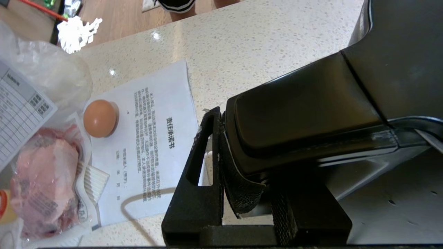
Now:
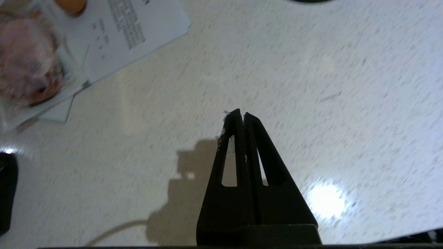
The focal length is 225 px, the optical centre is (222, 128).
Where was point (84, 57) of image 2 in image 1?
[101, 192]
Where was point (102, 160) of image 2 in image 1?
out of view
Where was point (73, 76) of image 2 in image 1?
[87, 213]
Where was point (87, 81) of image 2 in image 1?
[98, 224]
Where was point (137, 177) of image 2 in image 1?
out of view
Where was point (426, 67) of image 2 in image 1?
out of view
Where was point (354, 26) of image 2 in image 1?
out of view
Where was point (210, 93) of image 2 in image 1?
out of view
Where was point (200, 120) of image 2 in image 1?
out of view
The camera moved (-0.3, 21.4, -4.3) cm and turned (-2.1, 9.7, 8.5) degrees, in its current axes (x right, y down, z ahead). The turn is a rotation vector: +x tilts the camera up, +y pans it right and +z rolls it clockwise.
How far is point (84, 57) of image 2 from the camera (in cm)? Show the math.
In image 1: (101, 192)
Lens distortion: small
With the camera's turn undone = (101, 192) rotated by (2.1, -9.7, -8.5) degrees = (60, 212)
Disparity in y = 212 − 57 = 155 px
Pixels from centre = 212 − 128 = 84 px
Depth = (focal length × move down − pixels from centre × move ahead) ÷ disparity = (225 × 21.4 − 84 × (-4.3)) ÷ 155 = (4815 − (-361.2)) ÷ 155 = 5176.2 ÷ 155 = 33.4 cm
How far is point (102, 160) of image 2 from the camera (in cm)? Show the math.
In image 1: out of view, so can't triangulate
Depth ≈ 29.8 cm
